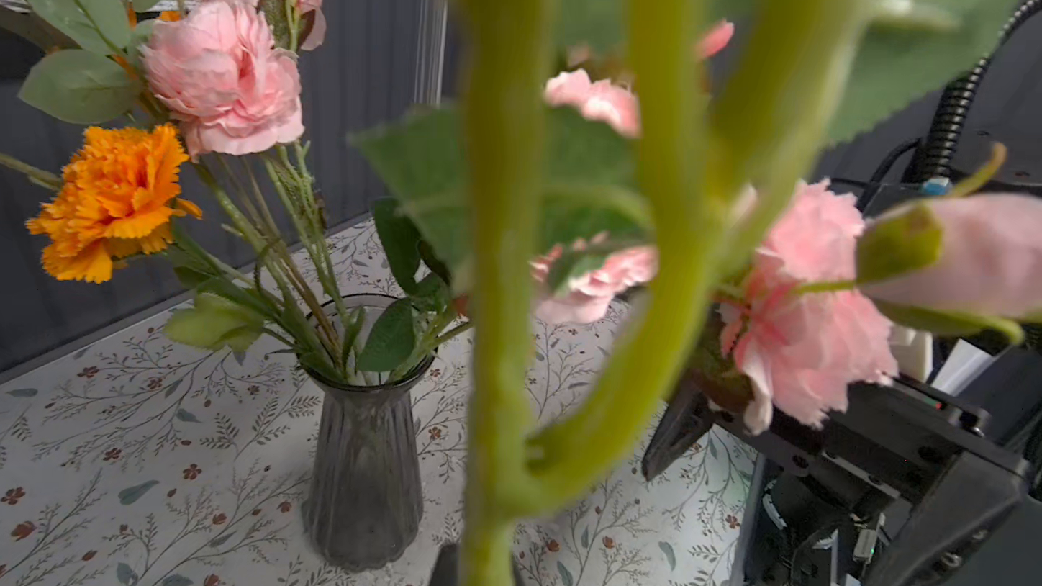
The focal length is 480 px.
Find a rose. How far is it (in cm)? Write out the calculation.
Location: (221, 75)
Edges: (170, 107), (289, 53)
Size in the image = √((289 - 170)² + (107 - 53)²) = 131 px
Real size ≈ 6.0 cm
Distance = focal length · real size / size in the image = 480 · 6.0 / 131 = 22.0 cm
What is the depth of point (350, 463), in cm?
35.7
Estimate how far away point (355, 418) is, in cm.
33.4
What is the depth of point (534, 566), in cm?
44.7
